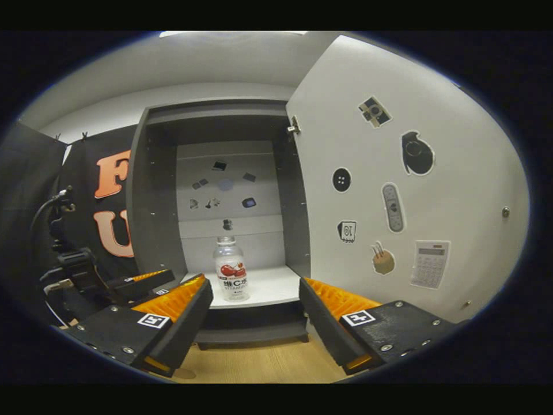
1. Has the cabinet door @ (390,173) got more than 23 centimetres of space between it and the camera? True or false?
False
2. Am I right that the spot at pixel (378,317) is closer to the camera than the spot at pixel (245,252), or not? True or false?
True
3. What's the camera's distance to the spot at pixel (366,254)? Measure in cm. Tell me briefly.
Somewhere near 21.0 centimetres.
4. how far between the spot at pixel (366,254) and the cabinet door @ (390,173)
Measure in cm. Tell me briefly.
They're about 11.7 centimetres apart.
